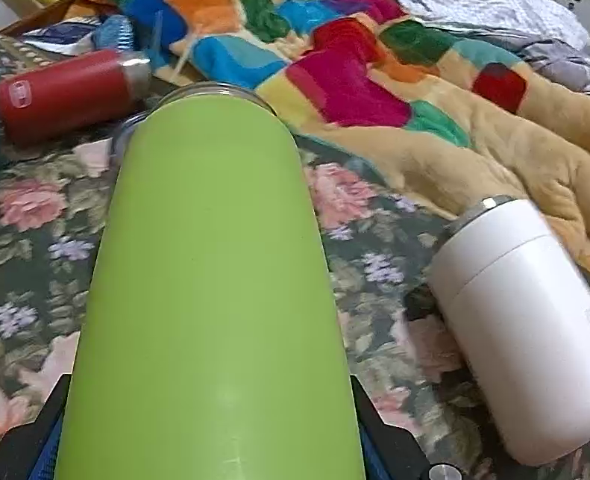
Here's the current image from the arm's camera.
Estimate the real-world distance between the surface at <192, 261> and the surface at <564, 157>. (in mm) About 579mm
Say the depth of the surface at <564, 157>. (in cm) About 52.3cm
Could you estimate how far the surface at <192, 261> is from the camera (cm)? About 10.1cm
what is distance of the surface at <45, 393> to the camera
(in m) About 0.214m
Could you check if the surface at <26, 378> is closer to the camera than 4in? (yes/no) No
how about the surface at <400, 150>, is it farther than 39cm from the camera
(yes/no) Yes
